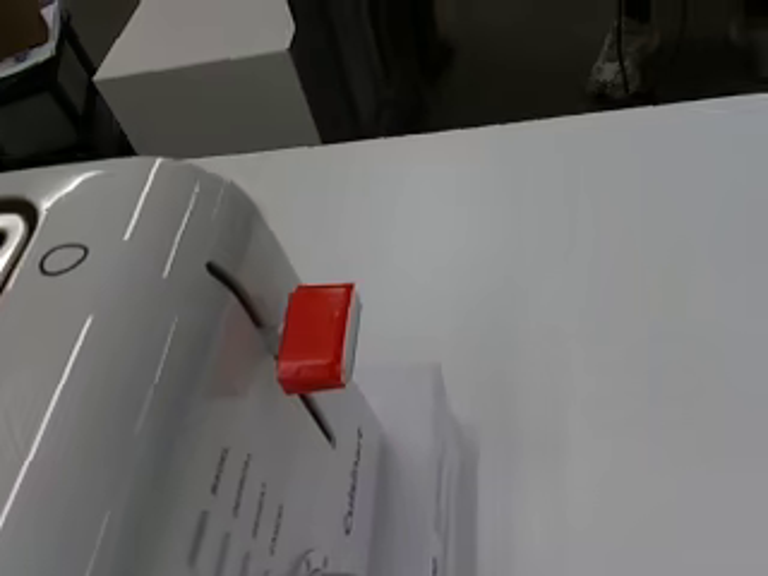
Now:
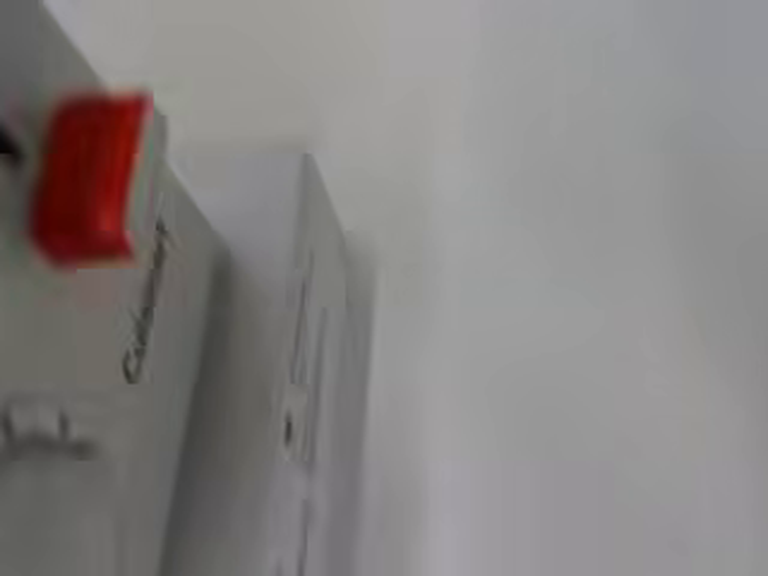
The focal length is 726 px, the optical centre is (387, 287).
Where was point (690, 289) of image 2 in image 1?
[730, 493]
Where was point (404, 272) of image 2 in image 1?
[508, 470]
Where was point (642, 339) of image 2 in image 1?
[696, 533]
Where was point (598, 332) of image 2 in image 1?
[662, 526]
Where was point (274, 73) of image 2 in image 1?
[397, 303]
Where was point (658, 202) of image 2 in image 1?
[702, 423]
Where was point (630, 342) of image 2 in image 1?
[687, 534]
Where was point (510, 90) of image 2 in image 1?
[581, 326]
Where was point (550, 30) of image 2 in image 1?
[609, 279]
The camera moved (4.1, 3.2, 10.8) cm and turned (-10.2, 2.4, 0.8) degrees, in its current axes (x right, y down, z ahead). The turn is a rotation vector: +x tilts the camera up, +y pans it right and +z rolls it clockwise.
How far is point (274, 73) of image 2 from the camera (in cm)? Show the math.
In image 1: (397, 303)
Lens distortion: small
With the camera's turn undone = (397, 303) rotated by (10.2, -2.4, -0.8) degrees = (366, 173)
Parallax in y = 173 - 73 = 100 px
Pixels from centre = 173 - 287 = -114 px
Depth = (focal length * move down - pixels from centre * move ahead) / parallax = (726 * 3.2 - (-114) * 10.8) / 100 = (2323.2 - (-1231.2)) / 100 = 3554.4 / 100 = 35.5 cm
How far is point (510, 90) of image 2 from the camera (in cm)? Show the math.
In image 1: (581, 326)
Lens distortion: small
With the camera's turn undone = (581, 326) rotated by (10.2, -2.4, -0.8) degrees = (549, 194)
Parallax in y = 194 - 90 = 104 px
Pixels from centre = 194 - 287 = -93 px
Depth = (focal length * move down - pixels from centre * move ahead) / parallax = (726 * 3.2 - (-93) * 10.8) / 104 = (2323.2 - (-1004.4)) / 104 = 3327.6 / 104 = 32.0 cm
